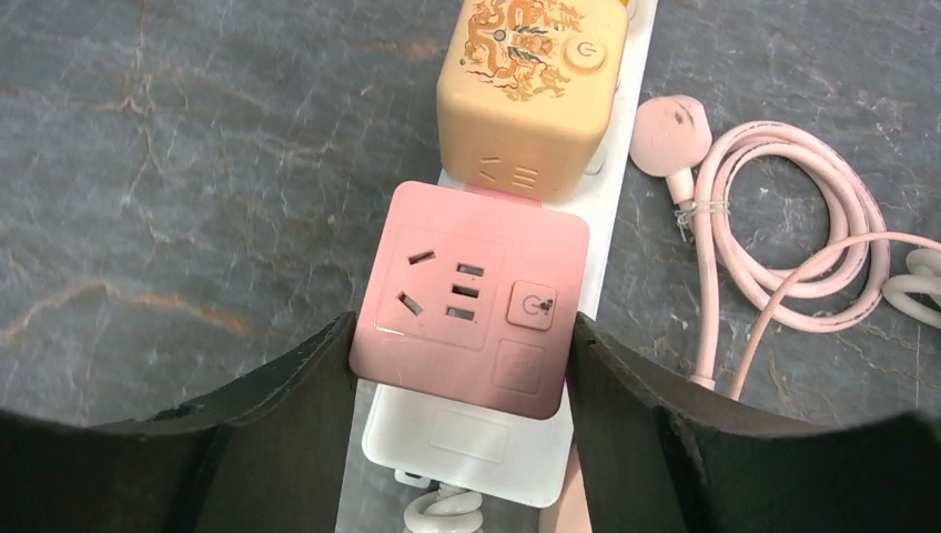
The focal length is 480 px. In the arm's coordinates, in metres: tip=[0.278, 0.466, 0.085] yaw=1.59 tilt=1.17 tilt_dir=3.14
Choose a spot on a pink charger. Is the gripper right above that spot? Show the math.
Pink charger: at (462, 338)
Spot straight below the gripper: (462, 321)
Gap right in the picture: about 0.000 m
Gap up in the picture: about -0.008 m
Picture right, in the arm's axes = (cos(yaw), sin(yaw)) = (cos(1.59), sin(1.59)) = (-0.019, 1.000)
Picture up, in the arm's axes = (-sin(yaw), cos(yaw)) = (-1.000, -0.019)
Move = gap right * picture right + gap up * picture up = 0.000 * (-0.019, 1.000) + (-0.008) * (-1.000, -0.019) = (0.008, 0.000) m
Goal = tip + move = (0.278, 0.466) + (0.008, 0.000) = (0.286, 0.466) m
Distance to move = sqrt(0.008^2 + 0.000^2) = 0.008 m
Lined up (within 0.02 m)? 0.008 < 0.02, so yes
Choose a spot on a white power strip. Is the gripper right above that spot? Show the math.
White power strip: at (462, 444)
Spot straight below the gripper: (462, 321)
Gap right in the picture: about 0.001 m
Gap up in the picture: about -0.040 m
Picture right, in the arm's axes = (cos(yaw), sin(yaw)) = (cos(1.59), sin(1.59)) = (-0.019, 1.000)
Picture up, in the arm's axes = (-sin(yaw), cos(yaw)) = (-1.000, -0.019)
Move = gap right * picture right + gap up * picture up = 0.001 * (-0.019, 1.000) + (-0.040) * (-1.000, -0.019) = (0.040, 0.002) m
Goal = tip + move = (0.278, 0.466) + (0.040, 0.002) = (0.318, 0.468) m
Distance to move = sqrt(0.040^2 + 0.002^2) = 0.040 m
Lined up (within 0.02 m)? 0.040 >= 0.02, so no
